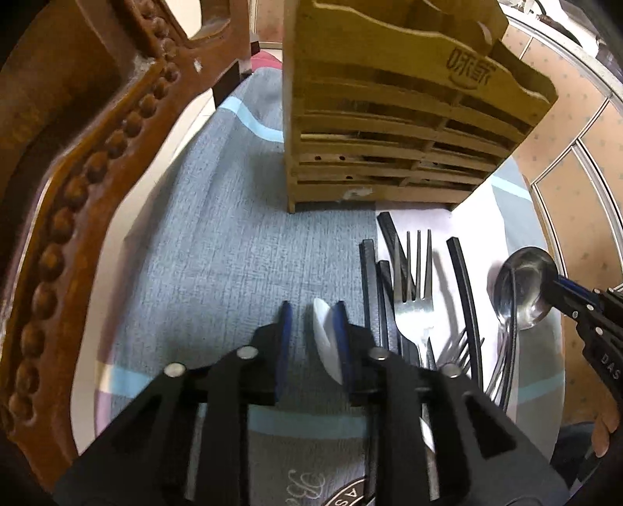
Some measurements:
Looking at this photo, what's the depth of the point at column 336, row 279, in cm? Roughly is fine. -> Approx. 13 centimetres.
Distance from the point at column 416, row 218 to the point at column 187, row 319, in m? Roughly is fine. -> Approx. 0.15 metres.
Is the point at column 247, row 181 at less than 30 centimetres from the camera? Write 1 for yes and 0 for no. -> 1
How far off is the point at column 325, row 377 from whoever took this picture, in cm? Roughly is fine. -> Approx. 10 centimetres.
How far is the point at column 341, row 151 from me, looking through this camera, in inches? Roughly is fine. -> Approx. 4 inches.
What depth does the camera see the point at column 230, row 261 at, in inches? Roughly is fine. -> Approx. 5 inches.
